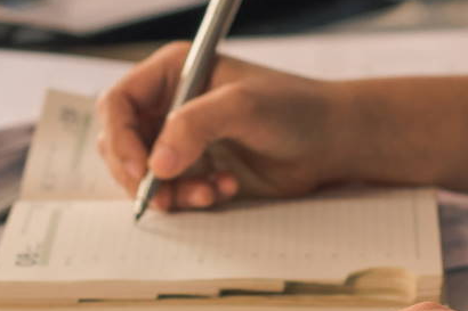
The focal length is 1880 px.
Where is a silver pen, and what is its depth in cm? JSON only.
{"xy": [214, 26], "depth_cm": 79.3}
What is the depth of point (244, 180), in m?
0.801
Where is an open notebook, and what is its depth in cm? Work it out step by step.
Pixel: (198, 248)
Opposite edges: (6, 235), (441, 266)
Size in pixels = sqrt((441 - 6)^2 + (266 - 235)^2) = 436 px
Physical size ≈ 17.1 cm
Depth = focal length * physical size / size in pixels = 1880 * 17.1 / 436 = 73.7 cm
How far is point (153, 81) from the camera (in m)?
0.813
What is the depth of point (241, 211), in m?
0.777
